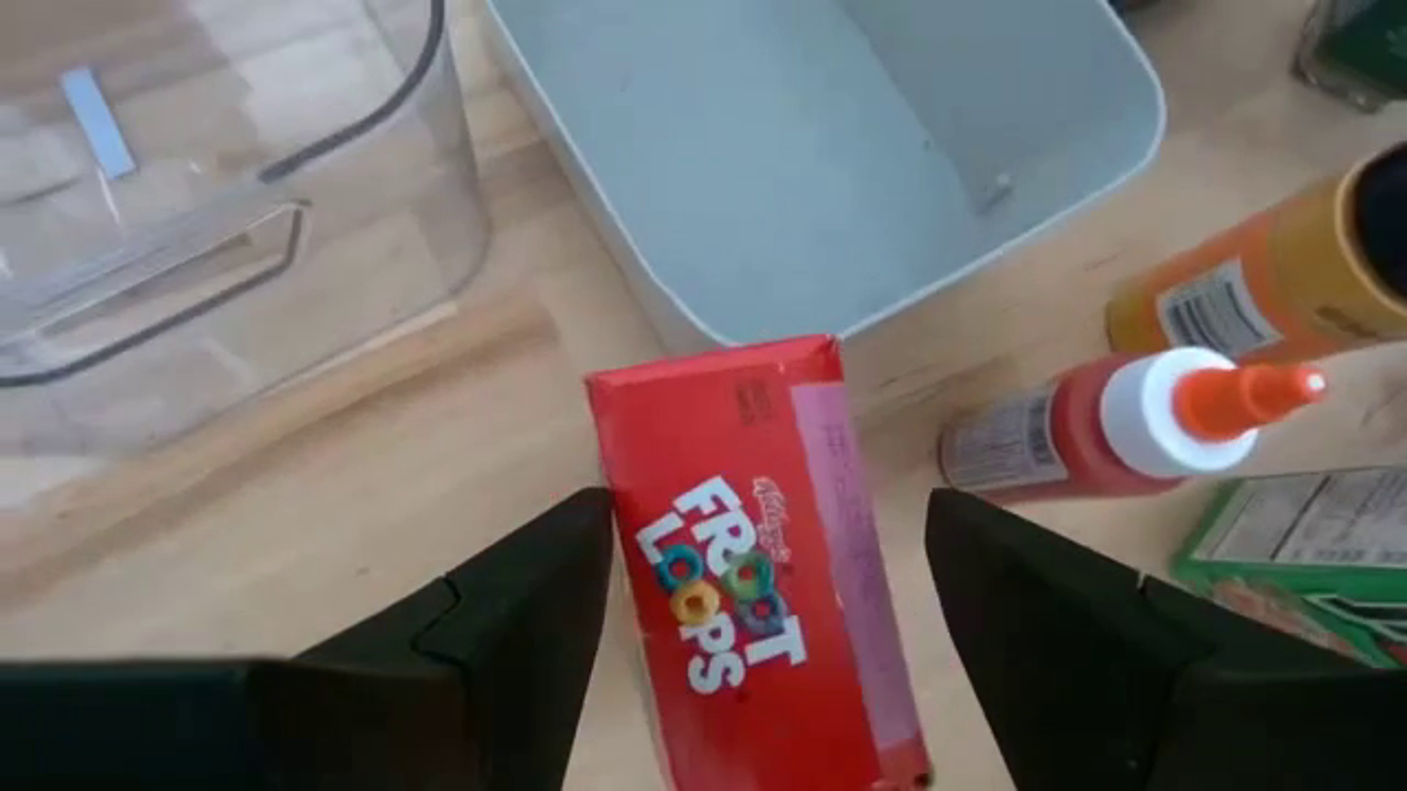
Q: From the camera's view, compared with the grey bin located at (823,150), is the small orange-capped bottle right or left?
A: Right.
Q: If the green packet located at (1291,556) had to go to where the small orange-capped bottle located at (1146,420) is, what would the move be in the camera's left/right, up/down and forward/back directions? Round it.
A: Left: 7cm, up: 4cm, back: 5cm.
Q: Which 3D move takes the green packet located at (1291,556) to the red carton located at (730,451), stated as camera left/right, up/down and forward/back distances? Round it.
A: Left: 16cm, up: 4cm, back: 10cm.
Q: Picture-wise, is the green packet up or down from the grey bin located at (823,150)?
A: Down.
Q: Is the small orange-capped bottle narrow enough to fit between gripper fingers that open to 6cm?
A: Yes.
